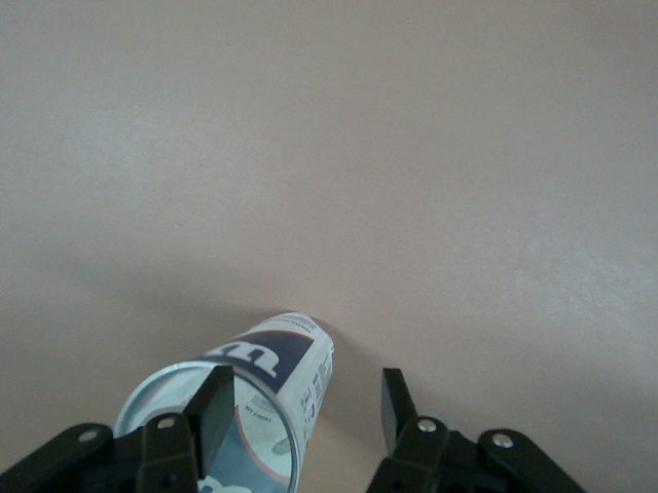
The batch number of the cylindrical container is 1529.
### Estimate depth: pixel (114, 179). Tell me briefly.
38.1cm from the camera.

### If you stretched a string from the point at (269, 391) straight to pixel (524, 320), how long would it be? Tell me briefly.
About 26.0cm, straight-line.

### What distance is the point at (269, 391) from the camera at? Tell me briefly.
16.4cm or so.

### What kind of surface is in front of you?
A plain, smooth beige surface

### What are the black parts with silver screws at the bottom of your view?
They are the fingers of my gripper.

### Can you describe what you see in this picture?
A white and blue cylindrical container lies on a plain beige surface, with the two black fingers of my gripper at the bottom of the view.

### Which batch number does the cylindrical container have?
Its batch number is 1529.

